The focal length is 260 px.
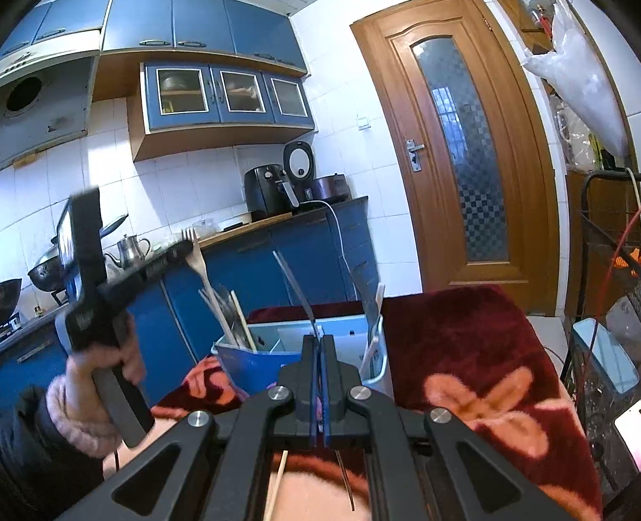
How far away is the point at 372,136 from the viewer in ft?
4.623

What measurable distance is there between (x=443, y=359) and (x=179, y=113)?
1256mm

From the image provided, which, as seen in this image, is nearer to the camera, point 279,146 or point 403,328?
point 403,328

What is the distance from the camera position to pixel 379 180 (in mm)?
1487

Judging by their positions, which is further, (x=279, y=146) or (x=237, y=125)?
(x=279, y=146)

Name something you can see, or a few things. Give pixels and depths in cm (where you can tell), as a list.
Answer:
- pale wooden fork (205, 279)
- wire rack (637, 291)
- dark red flowered cloth (463, 342): 31.6 cm
- blue utensil box (247, 363): 23.6 cm
- metal knife (301, 295)

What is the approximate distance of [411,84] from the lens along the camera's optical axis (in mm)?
1125

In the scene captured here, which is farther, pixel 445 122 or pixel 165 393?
pixel 445 122

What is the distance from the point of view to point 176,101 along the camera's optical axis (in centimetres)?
87.2

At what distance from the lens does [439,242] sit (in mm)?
1364

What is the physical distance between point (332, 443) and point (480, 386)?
267mm

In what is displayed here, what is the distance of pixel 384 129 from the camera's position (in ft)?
4.420

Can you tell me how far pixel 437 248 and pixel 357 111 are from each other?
95.6 cm

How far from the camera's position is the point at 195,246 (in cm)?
28.6

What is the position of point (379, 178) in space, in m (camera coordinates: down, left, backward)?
(-0.498, -0.356, -1.483)

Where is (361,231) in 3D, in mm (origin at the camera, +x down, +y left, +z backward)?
(-174, -251, -1558)

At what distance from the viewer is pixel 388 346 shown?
1.214ft
